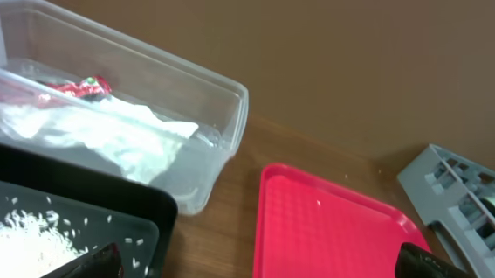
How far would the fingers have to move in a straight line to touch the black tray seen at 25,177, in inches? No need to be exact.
11
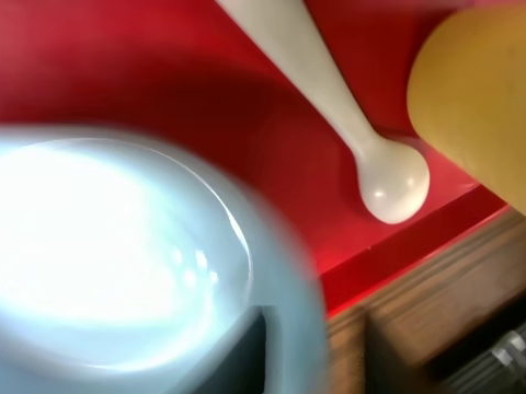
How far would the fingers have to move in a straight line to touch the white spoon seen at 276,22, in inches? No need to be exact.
3
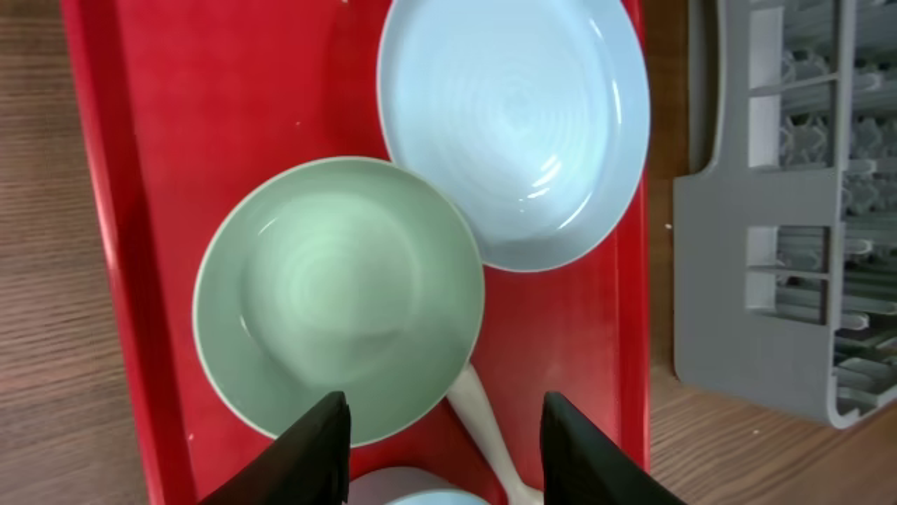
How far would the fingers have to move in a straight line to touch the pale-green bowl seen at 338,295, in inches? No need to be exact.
6
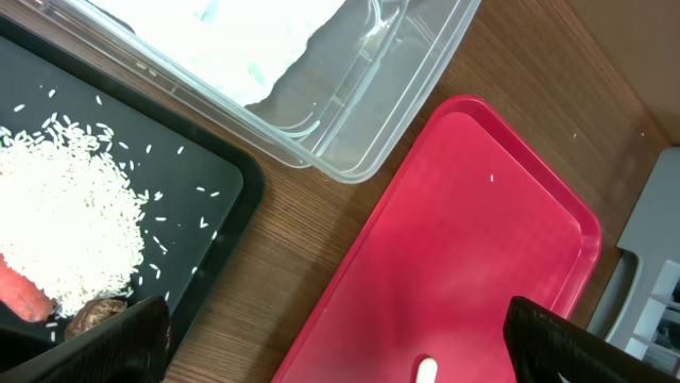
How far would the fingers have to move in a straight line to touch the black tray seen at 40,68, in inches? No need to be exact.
10
